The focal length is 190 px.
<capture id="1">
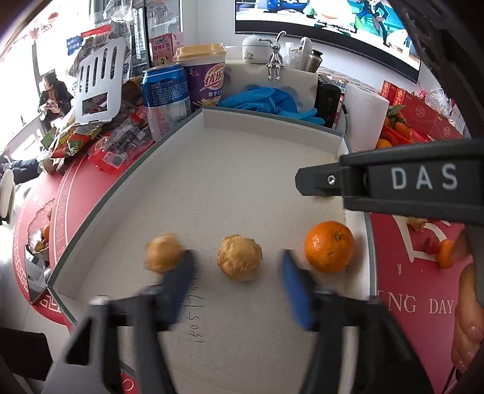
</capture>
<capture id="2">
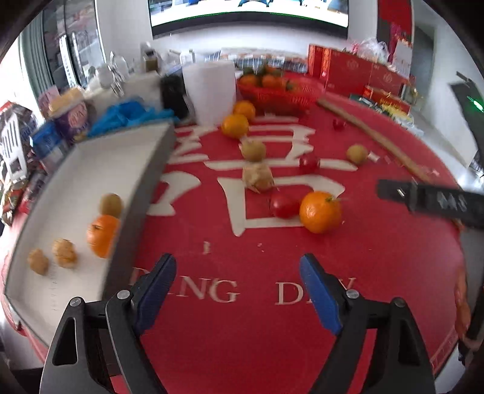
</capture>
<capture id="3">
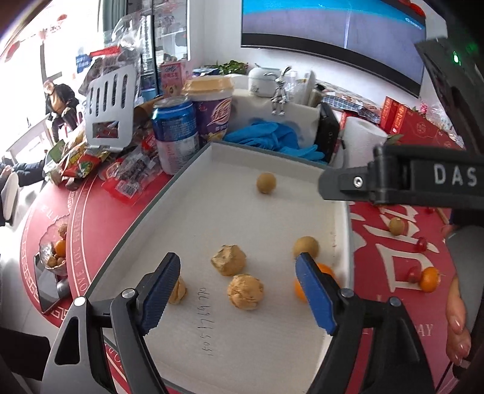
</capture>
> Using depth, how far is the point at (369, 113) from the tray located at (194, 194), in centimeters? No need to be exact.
167cm
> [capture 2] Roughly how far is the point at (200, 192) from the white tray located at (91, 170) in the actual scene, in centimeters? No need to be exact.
20cm
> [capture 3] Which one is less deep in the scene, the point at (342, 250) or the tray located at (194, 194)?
The point at (342, 250)
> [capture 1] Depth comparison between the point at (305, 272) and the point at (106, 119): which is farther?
The point at (106, 119)
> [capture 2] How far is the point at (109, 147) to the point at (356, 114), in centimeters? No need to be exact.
49cm
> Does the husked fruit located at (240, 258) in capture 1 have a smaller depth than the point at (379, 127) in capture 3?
Yes
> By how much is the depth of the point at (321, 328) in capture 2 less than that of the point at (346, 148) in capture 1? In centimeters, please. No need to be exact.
9cm
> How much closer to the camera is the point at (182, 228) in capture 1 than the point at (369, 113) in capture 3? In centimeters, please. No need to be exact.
98cm
